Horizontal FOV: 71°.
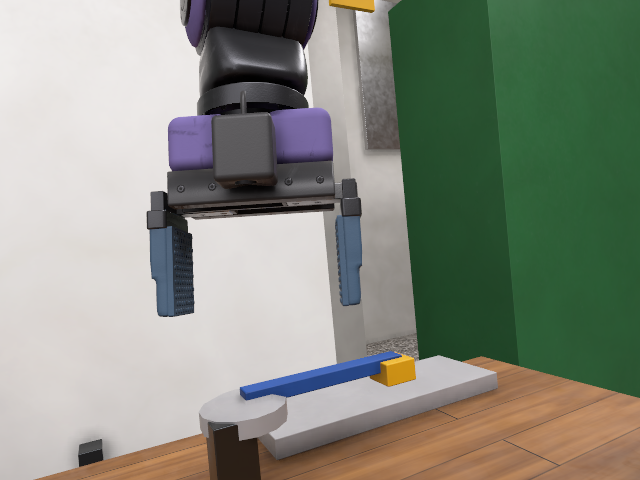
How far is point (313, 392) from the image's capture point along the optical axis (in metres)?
0.918

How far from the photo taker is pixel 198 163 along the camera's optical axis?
0.253 metres

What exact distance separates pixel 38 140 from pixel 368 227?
11.612 feet

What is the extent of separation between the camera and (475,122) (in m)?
1.898

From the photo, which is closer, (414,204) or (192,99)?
(192,99)

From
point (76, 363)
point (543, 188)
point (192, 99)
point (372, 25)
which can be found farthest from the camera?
point (372, 25)

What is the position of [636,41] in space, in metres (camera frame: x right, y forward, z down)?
(1.596, 2.246, -1.001)

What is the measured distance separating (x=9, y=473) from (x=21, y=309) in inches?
14.46

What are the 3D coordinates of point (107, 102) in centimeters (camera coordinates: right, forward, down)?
(-53.3, 111.7, -34.5)

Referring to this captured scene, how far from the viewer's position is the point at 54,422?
3.428 ft

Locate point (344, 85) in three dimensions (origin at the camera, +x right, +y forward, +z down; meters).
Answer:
(0.238, 4.327, -1.501)

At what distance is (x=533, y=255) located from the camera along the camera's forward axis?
186.1 cm

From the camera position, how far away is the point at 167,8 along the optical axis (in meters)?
1.188

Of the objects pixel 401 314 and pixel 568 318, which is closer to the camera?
pixel 568 318

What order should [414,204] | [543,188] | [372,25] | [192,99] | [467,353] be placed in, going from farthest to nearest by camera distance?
[372,25], [414,204], [467,353], [543,188], [192,99]

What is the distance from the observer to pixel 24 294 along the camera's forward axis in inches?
40.43

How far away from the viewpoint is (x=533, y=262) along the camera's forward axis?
1860 mm

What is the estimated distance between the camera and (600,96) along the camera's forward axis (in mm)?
2099

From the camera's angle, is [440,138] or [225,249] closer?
[225,249]

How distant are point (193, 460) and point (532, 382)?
70.4 cm

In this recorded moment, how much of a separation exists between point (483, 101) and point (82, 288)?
1.628 m

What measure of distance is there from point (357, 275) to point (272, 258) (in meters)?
1.058

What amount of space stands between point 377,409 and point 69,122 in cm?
96.4
